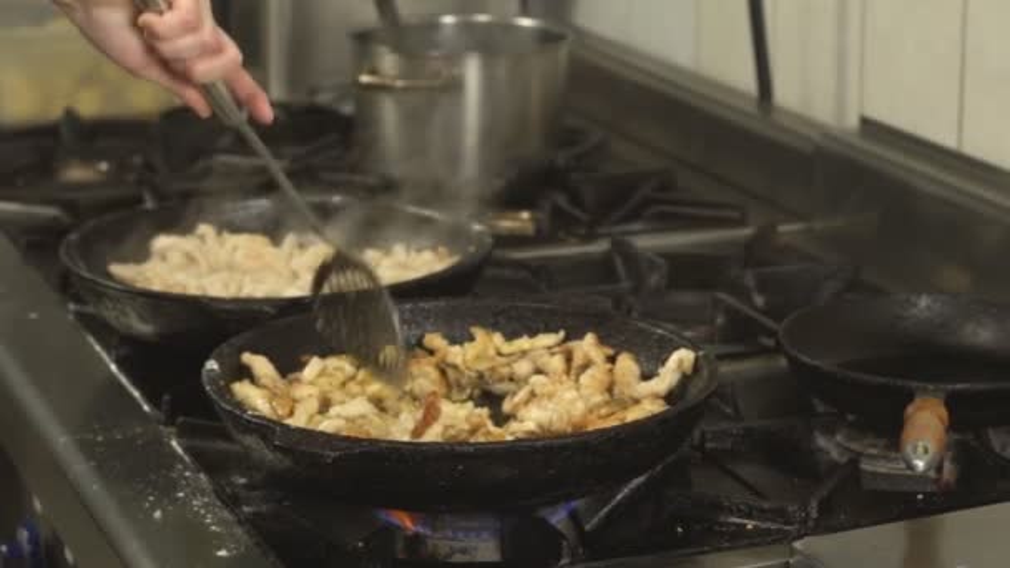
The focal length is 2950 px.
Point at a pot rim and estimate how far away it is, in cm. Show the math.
Position in the image: (470, 19)
Edge pixels: (351, 35), (570, 32)
Size in the image = sqrt((570 - 351)^2 + (35 - 32)^2) = 219 px
Actual size: about 20.7 cm
Distance = focal length * actual size / size in the image = 2950 * 20.7 / 219 = 278.8 cm
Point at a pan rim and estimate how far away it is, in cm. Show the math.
Position in the image: (460, 447)
Edge pixels: (211, 397), (715, 377)
Size in the image = sqrt((715 - 211)^2 + (397 - 377)^2) = 504 px
Actual size: about 34.6 cm
Distance = focal length * actual size / size in the image = 2950 * 34.6 / 504 = 202.5 cm
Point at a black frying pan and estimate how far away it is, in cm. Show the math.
Position in the image: (462, 459)
Edge pixels: (223, 419), (701, 409)
Size in the image = sqrt((701 - 223)^2 + (419 - 409)^2) = 478 px
Actual size: about 31.1 cm
Distance = focal length * actual size / size in the image = 2950 * 31.1 / 478 = 191.9 cm
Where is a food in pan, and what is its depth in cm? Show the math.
Position in the image: (467, 391)
Edge pixels: (238, 397), (693, 367)
Size in the image = sqrt((693 - 238)^2 + (397 - 367)^2) = 456 px
Actual size: about 32.2 cm
Distance = focal length * actual size / size in the image = 2950 * 32.2 / 456 = 208.3 cm
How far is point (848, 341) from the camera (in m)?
2.201
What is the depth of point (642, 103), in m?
2.897
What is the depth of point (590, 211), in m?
2.670
